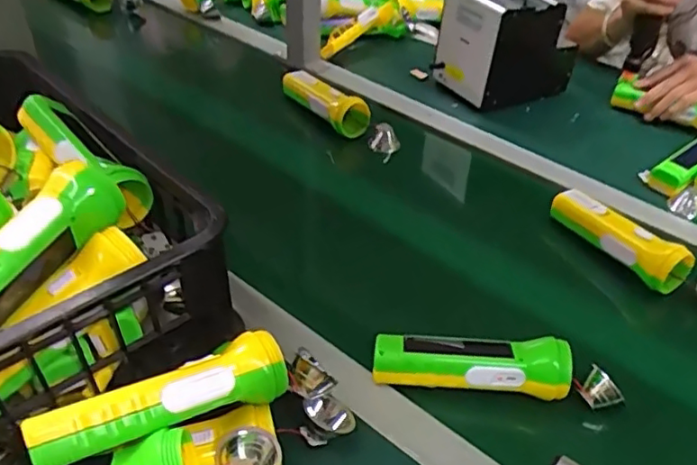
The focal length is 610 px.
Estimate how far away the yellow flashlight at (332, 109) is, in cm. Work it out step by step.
Opposite edges: (286, 73), (366, 131)
Real size ≈ 14.1 cm
Size in pixels = √((366 - 286)² + (131 - 73)²) = 99 px
Distance from the camera = focal length · real size / size in pixels = 610 · 14.1 / 99 = 86.9 cm
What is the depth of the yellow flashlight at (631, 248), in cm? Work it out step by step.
Opposite edges: (551, 206), (687, 277)
Real size ≈ 16.9 cm
Size in pixels = √((687 - 551)² + (277 - 206)²) = 153 px
Distance from the camera = focal length · real size / size in pixels = 610 · 16.9 / 153 = 67.4 cm
